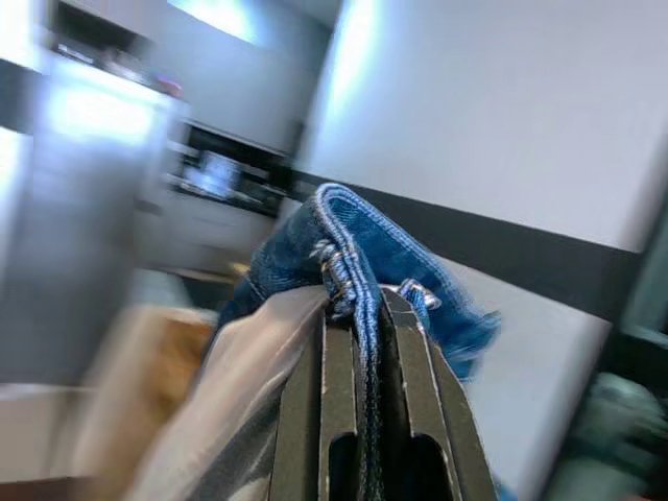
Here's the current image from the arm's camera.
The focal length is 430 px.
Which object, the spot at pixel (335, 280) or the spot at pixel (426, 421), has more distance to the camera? the spot at pixel (335, 280)
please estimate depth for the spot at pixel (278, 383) 98 millimeters
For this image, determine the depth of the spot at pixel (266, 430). 94 millimeters
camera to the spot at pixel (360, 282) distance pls 94 millimeters
